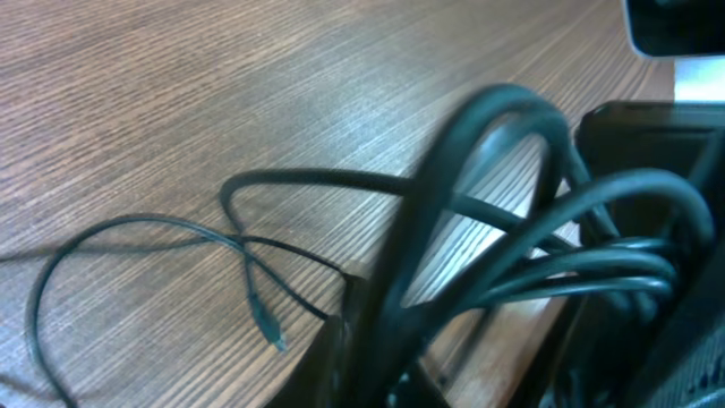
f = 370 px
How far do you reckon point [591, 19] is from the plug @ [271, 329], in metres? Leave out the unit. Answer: 0.535
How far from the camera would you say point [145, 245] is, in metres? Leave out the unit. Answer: 0.206
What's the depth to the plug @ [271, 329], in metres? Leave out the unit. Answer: 0.235
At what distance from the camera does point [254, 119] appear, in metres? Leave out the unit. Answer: 0.244
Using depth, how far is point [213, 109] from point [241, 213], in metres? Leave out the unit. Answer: 0.068
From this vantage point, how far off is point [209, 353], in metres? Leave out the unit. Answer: 0.216
